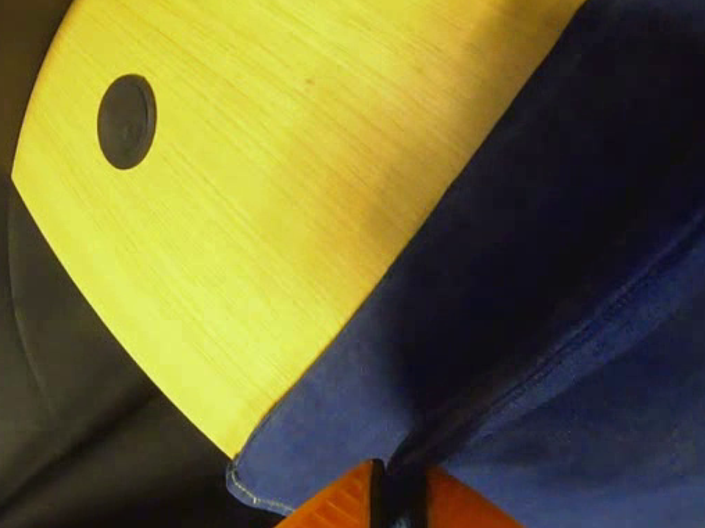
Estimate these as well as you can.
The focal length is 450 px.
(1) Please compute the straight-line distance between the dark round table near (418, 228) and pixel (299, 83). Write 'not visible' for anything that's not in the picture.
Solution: not visible
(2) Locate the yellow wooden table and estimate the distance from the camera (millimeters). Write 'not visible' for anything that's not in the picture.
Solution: (293, 64), 140 millimeters
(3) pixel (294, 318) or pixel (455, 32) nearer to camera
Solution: pixel (455, 32)
